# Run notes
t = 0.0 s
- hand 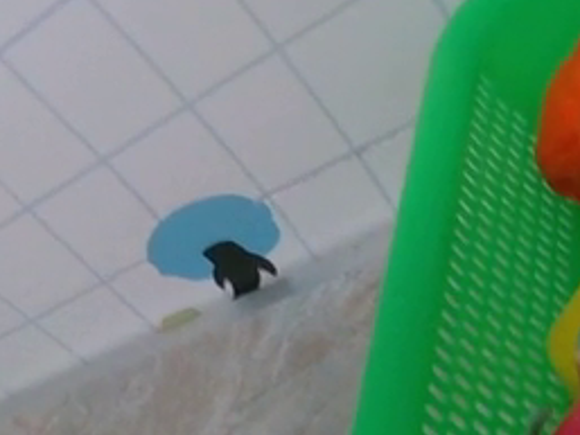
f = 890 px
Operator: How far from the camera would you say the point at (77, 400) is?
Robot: 0.565 meters, roughly.
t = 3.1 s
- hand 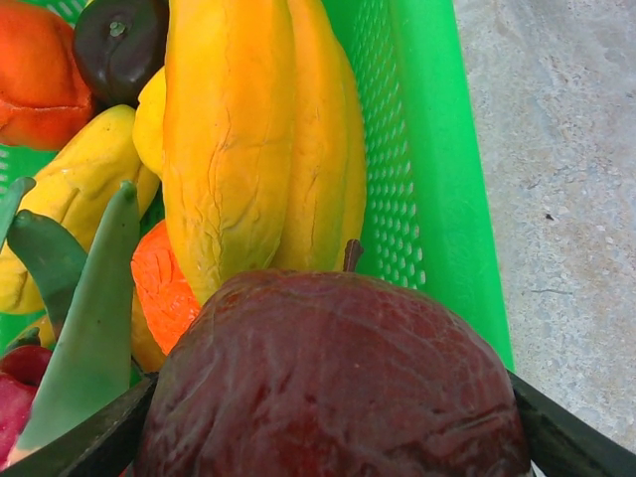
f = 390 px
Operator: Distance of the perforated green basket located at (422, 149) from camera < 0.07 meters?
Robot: No.
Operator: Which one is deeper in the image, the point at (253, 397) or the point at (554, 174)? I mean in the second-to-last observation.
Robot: My answer is the point at (253, 397).
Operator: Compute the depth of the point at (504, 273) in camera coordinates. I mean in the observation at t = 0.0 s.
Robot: 0.331 meters from the camera.
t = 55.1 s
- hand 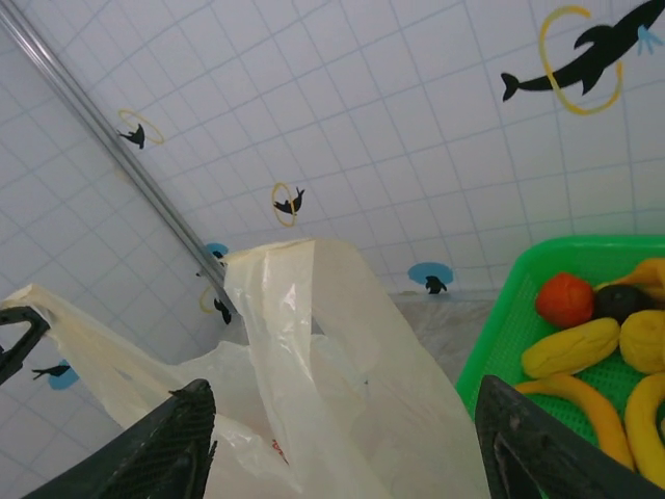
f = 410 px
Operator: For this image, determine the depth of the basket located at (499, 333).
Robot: The depth is 0.526 meters.
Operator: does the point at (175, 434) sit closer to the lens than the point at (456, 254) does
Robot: Yes.
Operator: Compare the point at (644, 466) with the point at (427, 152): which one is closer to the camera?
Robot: The point at (644, 466) is in front.
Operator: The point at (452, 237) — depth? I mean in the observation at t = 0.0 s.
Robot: Roughly 0.316 meters from the viewpoint.
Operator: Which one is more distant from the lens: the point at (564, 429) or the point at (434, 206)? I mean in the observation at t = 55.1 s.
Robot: Probably the point at (434, 206).
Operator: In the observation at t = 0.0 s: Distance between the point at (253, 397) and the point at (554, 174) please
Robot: It's about 0.196 meters.
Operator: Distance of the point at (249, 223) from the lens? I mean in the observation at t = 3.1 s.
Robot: 0.101 meters from the camera.
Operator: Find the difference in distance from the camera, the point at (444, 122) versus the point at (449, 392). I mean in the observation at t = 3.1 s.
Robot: Estimated 0.050 meters.
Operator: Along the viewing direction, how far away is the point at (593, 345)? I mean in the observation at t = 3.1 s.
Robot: Close to 0.187 meters.
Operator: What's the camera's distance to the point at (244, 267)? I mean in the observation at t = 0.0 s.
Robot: The camera is 0.553 meters from the point at (244, 267).
